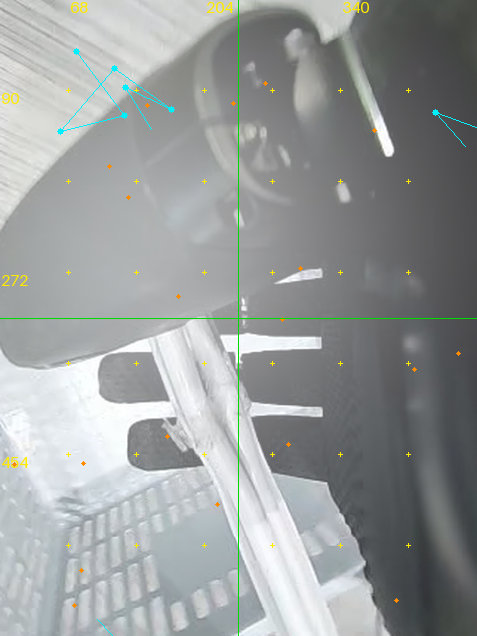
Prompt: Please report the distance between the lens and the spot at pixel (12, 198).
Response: around 55.8cm

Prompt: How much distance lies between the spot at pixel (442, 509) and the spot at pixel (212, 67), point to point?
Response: around 5.9cm

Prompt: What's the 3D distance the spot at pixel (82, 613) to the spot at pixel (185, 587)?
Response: around 8.6cm

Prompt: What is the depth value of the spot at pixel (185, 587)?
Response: around 36.0cm

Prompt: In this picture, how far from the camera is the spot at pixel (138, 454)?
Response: around 14.0cm

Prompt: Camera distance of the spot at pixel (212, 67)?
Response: around 5.5cm

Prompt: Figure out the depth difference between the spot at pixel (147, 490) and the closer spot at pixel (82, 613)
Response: around 13.6cm

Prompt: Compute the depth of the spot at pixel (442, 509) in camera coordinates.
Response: around 5.5cm

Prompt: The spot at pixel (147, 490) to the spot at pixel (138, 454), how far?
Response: around 36.1cm

